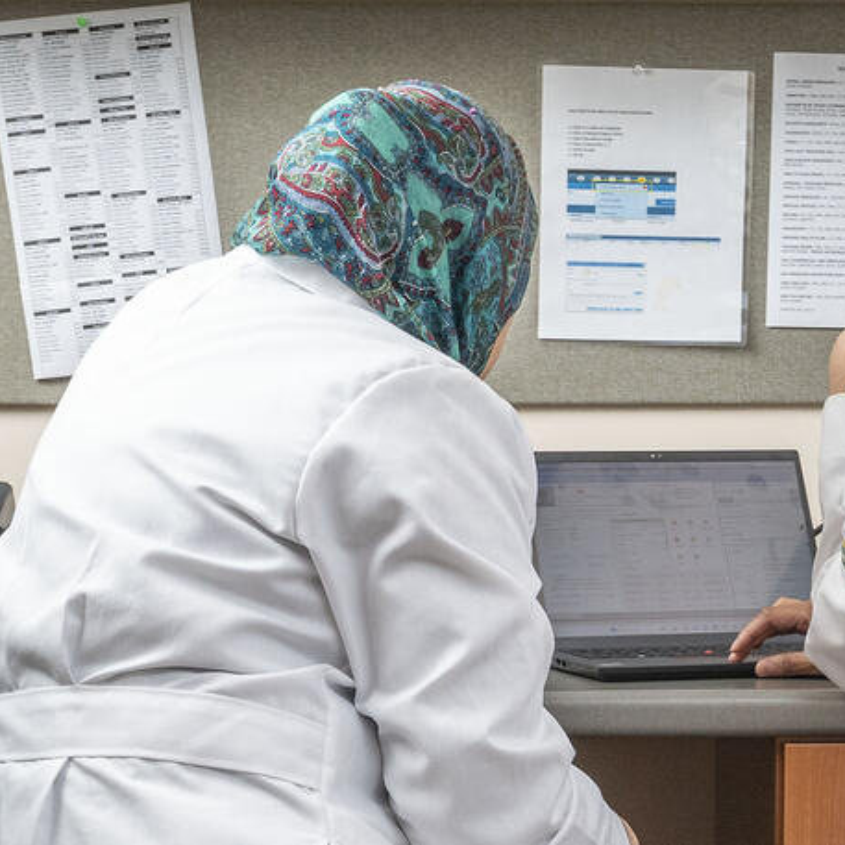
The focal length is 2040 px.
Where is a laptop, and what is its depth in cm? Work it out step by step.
Location: (666, 557)
Opposite edges: (544, 579), (810, 529)
Span in pixels = sqrt((810 - 544)^2 + (579 - 529)^2) = 271 px
Physical span: about 27.5 cm
Distance = focal length * physical span / span in pixels = 2040 * 27.5 / 271 = 207.0 cm
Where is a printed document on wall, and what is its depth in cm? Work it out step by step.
Location: (642, 206)
Opposite edges: (633, 341), (651, 69)
Span in pixels = sqrt((651 - 633)^2 + (341 - 69)^2) = 273 px
Physical span: about 29.4 cm
Distance = focal length * physical span / span in pixels = 2040 * 29.4 / 273 = 219.7 cm
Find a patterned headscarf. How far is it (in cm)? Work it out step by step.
Location: (409, 211)
Opposite edges: (300, 132), (522, 293)
Span in pixels = sqrt((522 - 300)^2 + (293 - 132)^2) = 274 px
Physical span: about 20.9 cm
Distance = focal length * physical span / span in pixels = 2040 * 20.9 / 274 = 155.6 cm
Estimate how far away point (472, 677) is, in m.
1.395
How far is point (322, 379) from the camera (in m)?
1.378
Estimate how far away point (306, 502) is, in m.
1.351
